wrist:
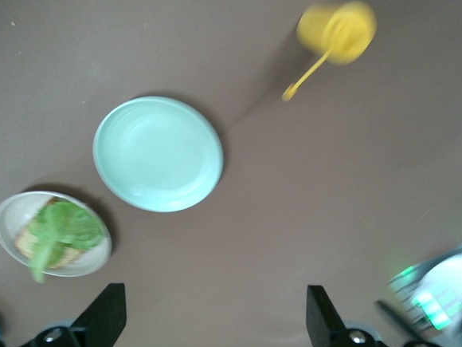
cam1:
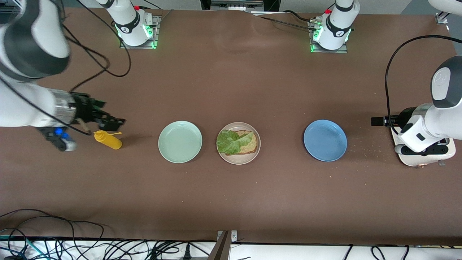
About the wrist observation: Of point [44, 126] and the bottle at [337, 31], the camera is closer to the bottle at [337, 31].
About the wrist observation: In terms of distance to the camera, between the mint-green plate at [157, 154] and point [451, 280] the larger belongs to point [451, 280].
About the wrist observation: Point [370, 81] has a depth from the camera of 458 millimetres.
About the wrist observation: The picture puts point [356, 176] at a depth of 536 millimetres.
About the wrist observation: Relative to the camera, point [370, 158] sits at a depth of 519 millimetres.
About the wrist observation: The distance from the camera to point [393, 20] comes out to 417 millimetres.
